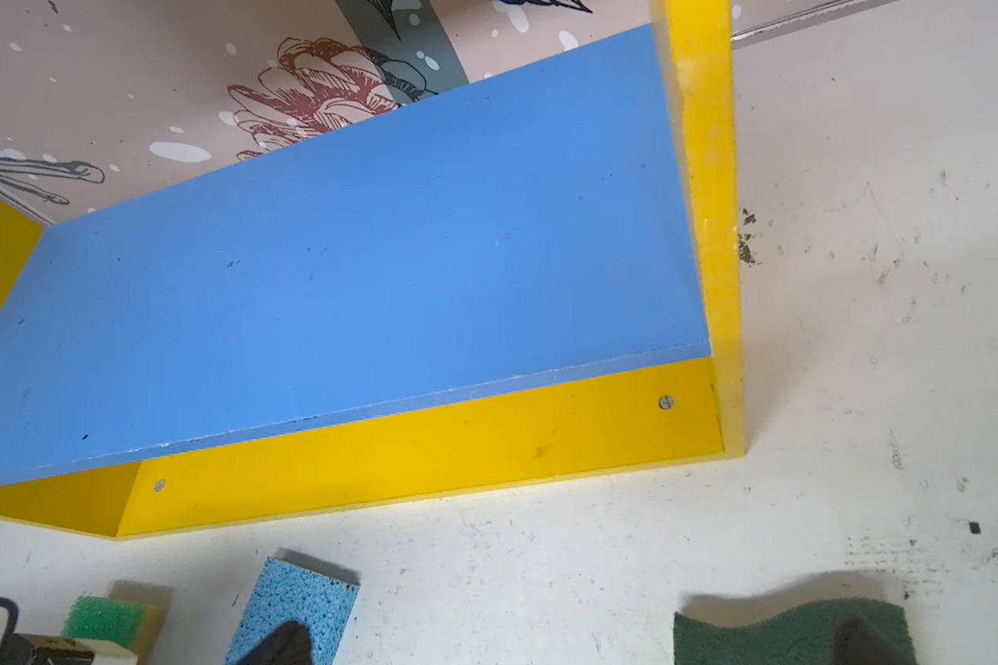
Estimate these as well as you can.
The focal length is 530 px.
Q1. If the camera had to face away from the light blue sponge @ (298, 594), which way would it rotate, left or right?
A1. right

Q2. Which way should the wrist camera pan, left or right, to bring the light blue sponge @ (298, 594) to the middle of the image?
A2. left

